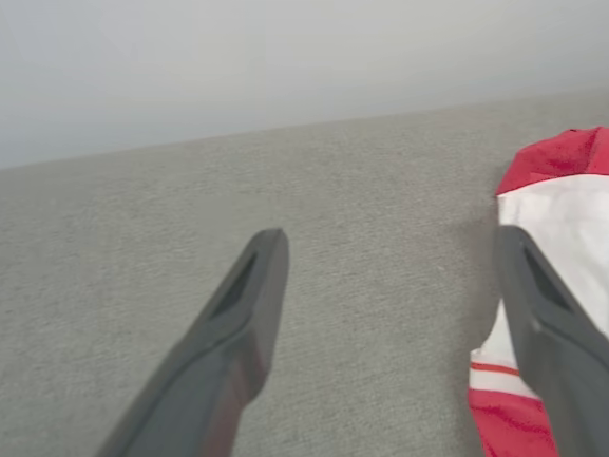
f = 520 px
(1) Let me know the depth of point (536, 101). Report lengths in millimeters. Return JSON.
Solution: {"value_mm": 464}
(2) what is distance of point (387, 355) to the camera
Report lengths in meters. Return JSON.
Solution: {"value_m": 0.300}
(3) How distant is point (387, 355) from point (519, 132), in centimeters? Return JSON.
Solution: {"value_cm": 24.3}
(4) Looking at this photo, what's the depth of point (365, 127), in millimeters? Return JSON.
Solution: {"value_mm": 452}
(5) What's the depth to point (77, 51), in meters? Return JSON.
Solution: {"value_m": 0.503}
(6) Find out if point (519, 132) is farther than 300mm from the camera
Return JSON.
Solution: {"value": true}
